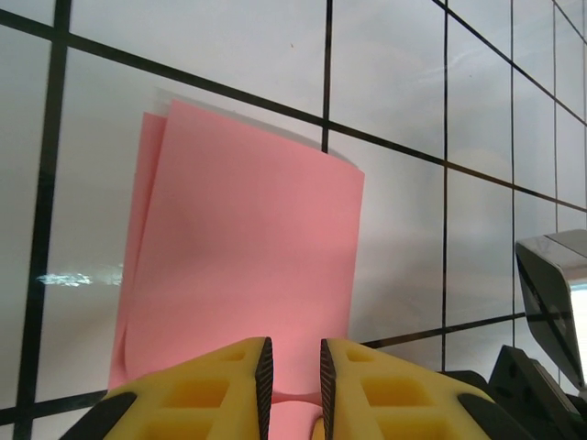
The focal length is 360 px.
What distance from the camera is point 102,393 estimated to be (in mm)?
103

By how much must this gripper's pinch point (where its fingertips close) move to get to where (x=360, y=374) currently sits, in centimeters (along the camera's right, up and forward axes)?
(1.2, 0.4, -2.3)

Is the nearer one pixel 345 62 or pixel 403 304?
pixel 345 62

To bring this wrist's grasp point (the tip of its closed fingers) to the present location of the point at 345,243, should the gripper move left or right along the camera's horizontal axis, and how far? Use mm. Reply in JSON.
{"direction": "right", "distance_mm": 23}

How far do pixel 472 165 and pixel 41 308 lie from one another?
247mm

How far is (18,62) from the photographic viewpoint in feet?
0.31

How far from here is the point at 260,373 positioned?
3.20 inches

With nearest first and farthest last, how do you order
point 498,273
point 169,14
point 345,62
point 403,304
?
point 169,14
point 345,62
point 403,304
point 498,273

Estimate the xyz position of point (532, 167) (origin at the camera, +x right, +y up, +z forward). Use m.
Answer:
(0.207, 0.047, 0.309)

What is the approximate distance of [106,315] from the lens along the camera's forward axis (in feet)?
0.34

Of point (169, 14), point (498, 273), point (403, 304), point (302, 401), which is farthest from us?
point (498, 273)

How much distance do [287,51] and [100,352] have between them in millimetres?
128

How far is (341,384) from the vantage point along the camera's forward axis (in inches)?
2.65

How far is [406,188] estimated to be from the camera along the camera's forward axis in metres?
0.20

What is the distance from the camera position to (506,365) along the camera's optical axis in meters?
0.16

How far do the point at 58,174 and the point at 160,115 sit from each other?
0.04 meters

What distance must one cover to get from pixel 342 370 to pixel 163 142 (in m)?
0.09

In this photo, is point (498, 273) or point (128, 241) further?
point (498, 273)

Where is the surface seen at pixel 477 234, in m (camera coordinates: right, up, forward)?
(0.125, -0.008, 0.243)

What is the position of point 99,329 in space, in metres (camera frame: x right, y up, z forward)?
(-0.055, -0.031, 0.103)

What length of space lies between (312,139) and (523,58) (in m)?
0.26

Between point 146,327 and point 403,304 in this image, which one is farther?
point 403,304

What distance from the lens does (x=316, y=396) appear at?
0.15m

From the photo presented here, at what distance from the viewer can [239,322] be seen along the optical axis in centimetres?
13.1

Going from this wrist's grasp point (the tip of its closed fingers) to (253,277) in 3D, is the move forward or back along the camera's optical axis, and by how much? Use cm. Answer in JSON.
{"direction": "forward", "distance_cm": 4.1}

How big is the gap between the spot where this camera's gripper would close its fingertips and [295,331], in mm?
53

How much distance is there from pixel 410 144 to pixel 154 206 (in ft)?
0.47
